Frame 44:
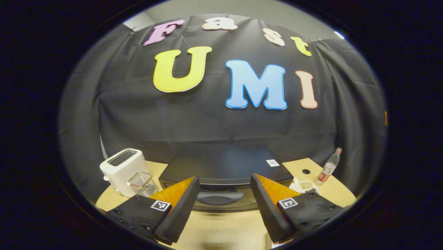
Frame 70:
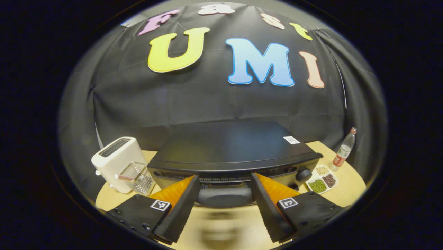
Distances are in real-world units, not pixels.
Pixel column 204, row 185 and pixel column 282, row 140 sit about 7.8 inches from each other.
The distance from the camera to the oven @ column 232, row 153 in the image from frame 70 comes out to 7.8 inches.
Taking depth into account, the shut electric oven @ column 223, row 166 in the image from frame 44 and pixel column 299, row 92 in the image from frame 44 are 25.9 inches apart.
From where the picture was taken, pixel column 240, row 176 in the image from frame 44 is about 9.5 inches away.
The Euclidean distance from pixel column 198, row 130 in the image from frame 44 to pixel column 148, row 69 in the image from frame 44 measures 20.4 inches.
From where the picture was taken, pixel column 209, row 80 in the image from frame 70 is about 17.4 inches away.
